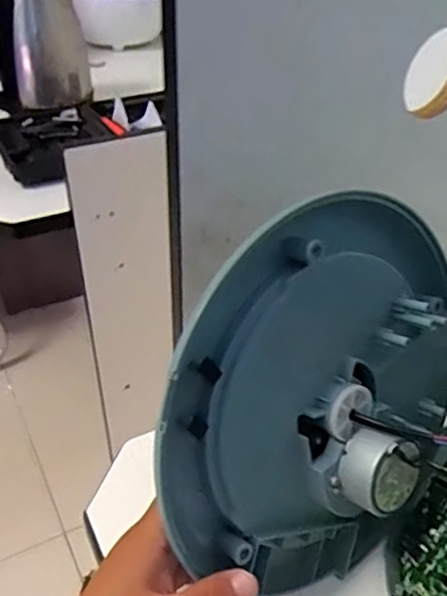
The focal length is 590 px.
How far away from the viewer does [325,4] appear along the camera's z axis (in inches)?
14.20

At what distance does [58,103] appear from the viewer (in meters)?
1.023

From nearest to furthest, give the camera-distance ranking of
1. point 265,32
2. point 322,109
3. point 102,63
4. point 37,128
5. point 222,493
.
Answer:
point 222,493
point 265,32
point 322,109
point 37,128
point 102,63

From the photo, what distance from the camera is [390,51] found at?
0.393 m

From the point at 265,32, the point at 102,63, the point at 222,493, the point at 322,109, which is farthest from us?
the point at 102,63

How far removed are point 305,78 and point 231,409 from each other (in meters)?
0.216

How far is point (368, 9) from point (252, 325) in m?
0.221

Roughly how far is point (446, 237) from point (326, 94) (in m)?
0.197

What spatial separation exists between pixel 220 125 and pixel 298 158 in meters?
0.068

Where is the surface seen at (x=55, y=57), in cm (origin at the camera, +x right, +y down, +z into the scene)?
(-28.3, -40.5, 101.0)

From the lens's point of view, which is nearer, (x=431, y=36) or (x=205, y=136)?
(x=205, y=136)

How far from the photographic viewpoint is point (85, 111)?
1.004 metres

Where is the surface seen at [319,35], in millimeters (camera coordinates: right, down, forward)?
(59, -160, 370)

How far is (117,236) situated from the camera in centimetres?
83.6

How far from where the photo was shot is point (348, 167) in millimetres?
424

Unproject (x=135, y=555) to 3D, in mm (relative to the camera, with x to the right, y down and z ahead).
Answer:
(-45, 132, 298)

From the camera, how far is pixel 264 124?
1.247ft

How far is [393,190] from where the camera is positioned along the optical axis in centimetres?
46.3

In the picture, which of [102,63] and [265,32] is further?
[102,63]

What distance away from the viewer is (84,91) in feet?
3.507

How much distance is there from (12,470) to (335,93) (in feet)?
4.919

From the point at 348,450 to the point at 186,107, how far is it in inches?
8.44

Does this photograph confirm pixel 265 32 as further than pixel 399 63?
No
